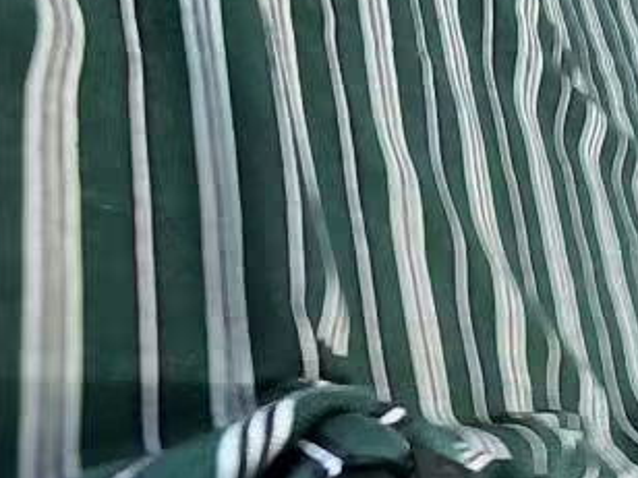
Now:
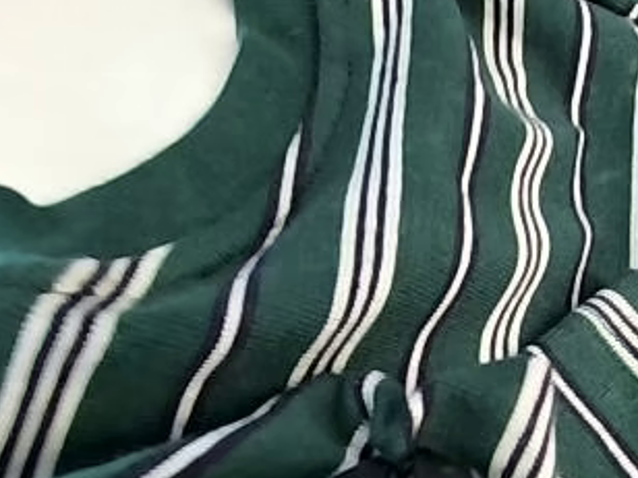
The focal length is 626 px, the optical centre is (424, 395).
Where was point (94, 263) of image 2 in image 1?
out of view
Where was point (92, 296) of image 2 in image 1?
out of view
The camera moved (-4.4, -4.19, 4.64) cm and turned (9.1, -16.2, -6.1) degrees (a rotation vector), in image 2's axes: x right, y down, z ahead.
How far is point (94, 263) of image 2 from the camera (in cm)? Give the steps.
Match in image 1: out of view, so can't triangulate
Depth by eye ≈ 9.6 cm
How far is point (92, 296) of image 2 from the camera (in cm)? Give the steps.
Match in image 1: out of view, so can't triangulate
Depth by eye ≈ 9.4 cm
